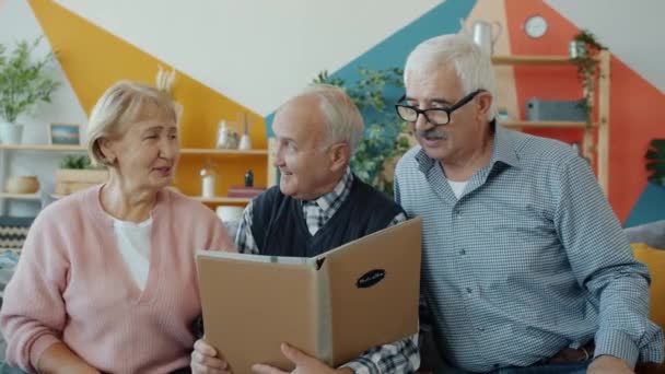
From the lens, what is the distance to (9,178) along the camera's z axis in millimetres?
4617

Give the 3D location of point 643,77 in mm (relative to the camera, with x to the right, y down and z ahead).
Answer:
(2138, -755, 4566)

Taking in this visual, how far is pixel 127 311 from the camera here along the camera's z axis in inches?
57.5

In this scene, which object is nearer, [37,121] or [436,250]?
[436,250]

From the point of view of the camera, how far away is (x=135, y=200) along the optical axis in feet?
5.18

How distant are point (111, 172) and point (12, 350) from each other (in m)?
0.45

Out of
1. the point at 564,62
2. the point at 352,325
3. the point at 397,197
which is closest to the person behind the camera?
the point at 352,325

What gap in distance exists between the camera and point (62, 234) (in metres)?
1.49

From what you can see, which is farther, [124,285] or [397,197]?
[397,197]

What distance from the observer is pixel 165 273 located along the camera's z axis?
1.51 metres

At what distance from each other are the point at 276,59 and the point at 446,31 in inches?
48.0

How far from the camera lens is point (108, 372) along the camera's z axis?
1463mm

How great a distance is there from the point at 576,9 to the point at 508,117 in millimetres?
923

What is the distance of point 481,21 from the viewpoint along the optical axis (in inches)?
172

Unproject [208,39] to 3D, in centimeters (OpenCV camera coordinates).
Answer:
(-88, -105, 474)

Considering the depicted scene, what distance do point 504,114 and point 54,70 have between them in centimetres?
317

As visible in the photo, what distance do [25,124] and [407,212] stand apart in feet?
12.6

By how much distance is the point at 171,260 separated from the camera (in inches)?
60.0

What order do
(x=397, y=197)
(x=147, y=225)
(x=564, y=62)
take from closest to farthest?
1. (x=147, y=225)
2. (x=397, y=197)
3. (x=564, y=62)

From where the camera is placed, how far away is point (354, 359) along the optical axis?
1321 millimetres

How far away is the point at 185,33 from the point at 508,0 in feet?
7.49

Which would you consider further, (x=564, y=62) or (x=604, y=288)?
(x=564, y=62)

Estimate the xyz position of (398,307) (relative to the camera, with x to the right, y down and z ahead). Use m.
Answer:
(0.14, 0.25, 1.37)
